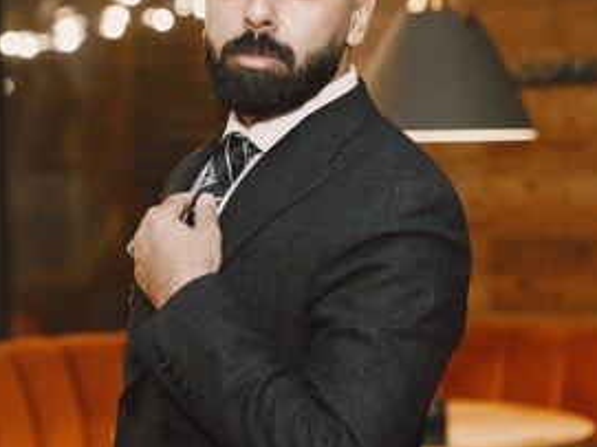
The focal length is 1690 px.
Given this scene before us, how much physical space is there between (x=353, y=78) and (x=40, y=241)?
4.03 m

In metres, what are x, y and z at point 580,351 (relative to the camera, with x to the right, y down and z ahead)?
(0.88, 0.40, 5.33)

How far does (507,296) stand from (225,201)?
13.9 ft

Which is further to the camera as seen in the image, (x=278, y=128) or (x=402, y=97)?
(x=402, y=97)

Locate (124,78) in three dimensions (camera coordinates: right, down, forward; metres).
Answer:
(-0.60, -0.50, 5.82)

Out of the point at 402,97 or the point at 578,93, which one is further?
the point at 578,93

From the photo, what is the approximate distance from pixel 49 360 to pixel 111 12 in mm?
1437

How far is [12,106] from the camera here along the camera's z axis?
542cm

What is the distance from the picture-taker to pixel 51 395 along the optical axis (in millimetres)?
4843

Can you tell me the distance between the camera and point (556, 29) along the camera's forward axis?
5.58m

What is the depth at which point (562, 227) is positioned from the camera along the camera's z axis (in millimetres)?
5614

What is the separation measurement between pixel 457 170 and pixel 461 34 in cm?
156

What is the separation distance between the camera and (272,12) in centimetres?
153

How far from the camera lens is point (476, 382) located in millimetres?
5498

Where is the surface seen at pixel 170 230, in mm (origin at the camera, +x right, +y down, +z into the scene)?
(-117, 6, 1539)

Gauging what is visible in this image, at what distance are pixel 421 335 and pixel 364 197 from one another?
14cm

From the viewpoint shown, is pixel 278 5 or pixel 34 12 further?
pixel 34 12

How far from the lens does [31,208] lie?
5.53m

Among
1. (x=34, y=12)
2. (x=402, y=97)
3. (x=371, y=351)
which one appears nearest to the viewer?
(x=371, y=351)

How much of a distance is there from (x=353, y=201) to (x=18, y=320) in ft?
13.4

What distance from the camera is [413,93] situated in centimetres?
423

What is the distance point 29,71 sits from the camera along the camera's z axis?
5465 mm

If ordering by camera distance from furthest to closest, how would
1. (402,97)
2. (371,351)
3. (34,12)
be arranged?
(34,12) → (402,97) → (371,351)
